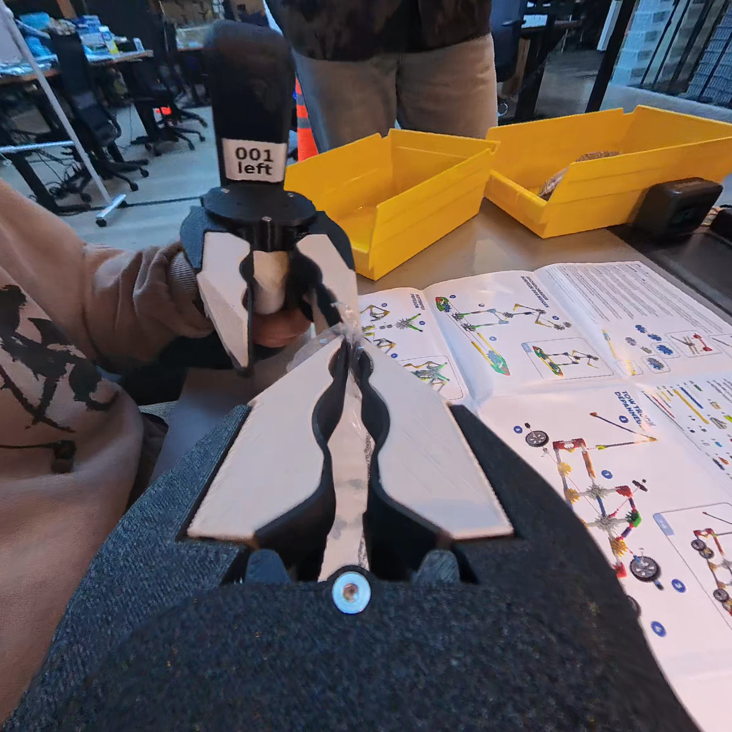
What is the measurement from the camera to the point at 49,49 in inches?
98.32

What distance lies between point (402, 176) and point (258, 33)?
521 mm

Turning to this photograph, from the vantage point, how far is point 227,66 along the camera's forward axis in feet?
0.573

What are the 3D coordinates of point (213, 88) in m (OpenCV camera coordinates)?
(-0.082, -0.148, 0.182)

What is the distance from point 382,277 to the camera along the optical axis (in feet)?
1.537

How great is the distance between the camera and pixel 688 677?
0.574ft

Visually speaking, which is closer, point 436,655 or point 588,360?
point 436,655

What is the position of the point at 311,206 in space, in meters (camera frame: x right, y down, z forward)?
(-0.038, -0.109, 0.235)

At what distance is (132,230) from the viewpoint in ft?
7.870

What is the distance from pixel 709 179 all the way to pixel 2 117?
13.765 ft

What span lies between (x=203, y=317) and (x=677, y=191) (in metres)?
0.602

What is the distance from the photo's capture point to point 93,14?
177.53 inches

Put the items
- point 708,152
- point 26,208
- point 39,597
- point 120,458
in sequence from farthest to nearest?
point 708,152 → point 26,208 → point 120,458 → point 39,597

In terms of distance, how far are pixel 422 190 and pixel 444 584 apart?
451 millimetres

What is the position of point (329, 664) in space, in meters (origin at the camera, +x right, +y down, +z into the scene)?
(-0.005, 0.039, 0.043)

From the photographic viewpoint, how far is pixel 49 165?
3.330 m

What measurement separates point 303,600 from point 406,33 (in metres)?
0.893

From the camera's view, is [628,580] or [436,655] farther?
[628,580]

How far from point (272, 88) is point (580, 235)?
0.490 meters

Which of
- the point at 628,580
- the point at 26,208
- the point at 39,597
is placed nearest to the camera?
the point at 39,597

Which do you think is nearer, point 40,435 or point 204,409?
point 40,435

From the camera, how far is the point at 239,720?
0.038 metres

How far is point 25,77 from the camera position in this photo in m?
2.075
